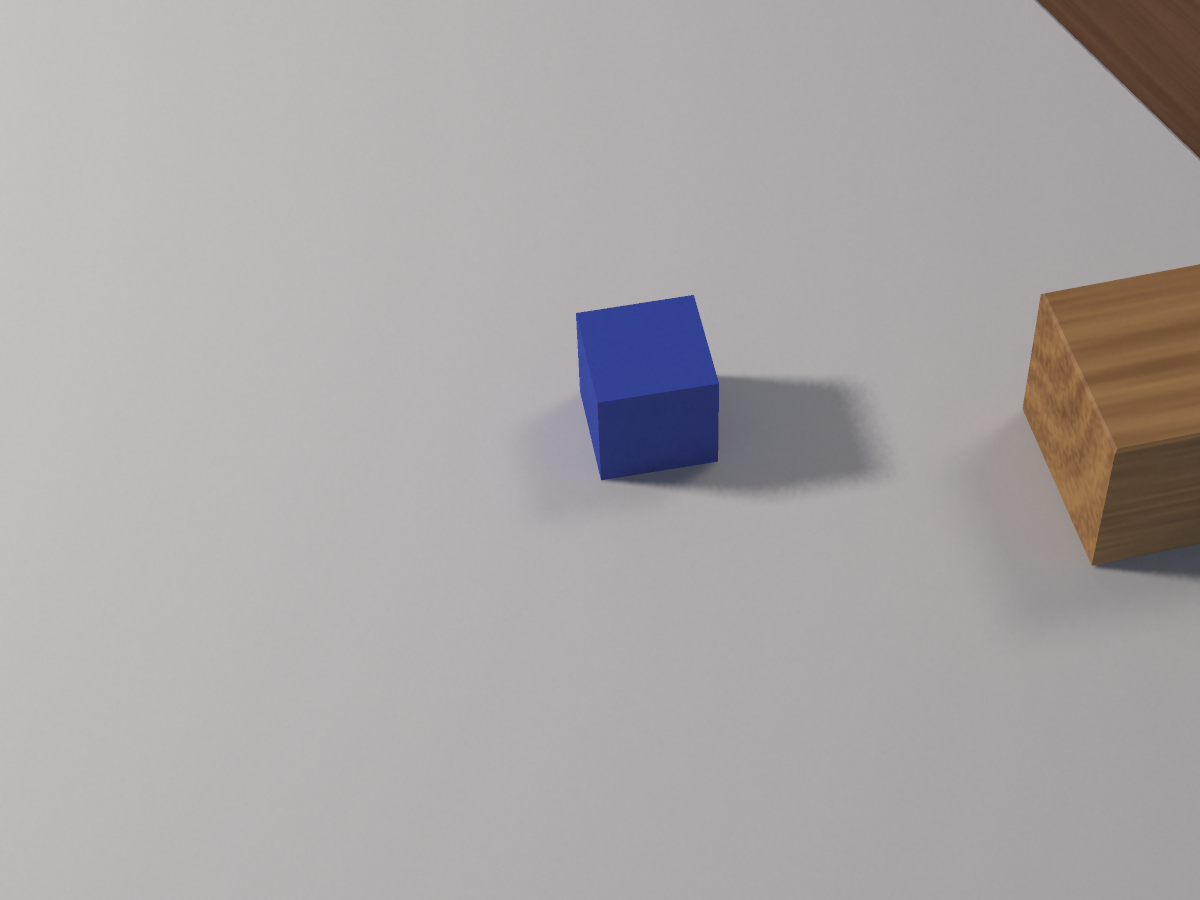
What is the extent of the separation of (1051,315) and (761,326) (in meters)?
0.060

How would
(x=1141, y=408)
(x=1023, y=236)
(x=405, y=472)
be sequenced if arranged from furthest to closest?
(x=1023, y=236), (x=405, y=472), (x=1141, y=408)

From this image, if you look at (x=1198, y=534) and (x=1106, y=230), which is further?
(x=1106, y=230)

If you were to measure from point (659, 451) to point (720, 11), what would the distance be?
11.9cm

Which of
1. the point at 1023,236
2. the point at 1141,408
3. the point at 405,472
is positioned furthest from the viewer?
the point at 1023,236

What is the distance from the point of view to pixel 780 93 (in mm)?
479

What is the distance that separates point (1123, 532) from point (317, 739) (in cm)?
13.3

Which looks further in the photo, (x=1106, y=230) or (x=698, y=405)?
(x=1106, y=230)

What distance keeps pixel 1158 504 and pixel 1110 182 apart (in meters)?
0.088

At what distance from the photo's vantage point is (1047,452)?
416mm

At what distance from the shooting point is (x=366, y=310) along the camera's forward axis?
44.5 centimetres

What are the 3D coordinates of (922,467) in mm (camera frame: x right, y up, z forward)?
(55, -3, 419)

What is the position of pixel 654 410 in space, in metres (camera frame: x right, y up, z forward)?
(0.009, 0.007, 0.407)

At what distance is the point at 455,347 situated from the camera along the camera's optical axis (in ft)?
1.441

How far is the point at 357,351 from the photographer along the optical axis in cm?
43.9

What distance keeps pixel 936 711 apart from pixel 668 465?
0.212 feet

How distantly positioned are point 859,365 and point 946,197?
0.149 ft

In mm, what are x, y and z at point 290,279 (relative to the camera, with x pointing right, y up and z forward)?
(-57, 31, 451)

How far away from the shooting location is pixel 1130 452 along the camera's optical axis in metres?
0.382

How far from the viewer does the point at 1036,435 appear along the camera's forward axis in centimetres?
42.0

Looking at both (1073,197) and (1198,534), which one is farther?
(1073,197)

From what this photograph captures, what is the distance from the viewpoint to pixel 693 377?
0.406m

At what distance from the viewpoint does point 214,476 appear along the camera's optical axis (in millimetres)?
422
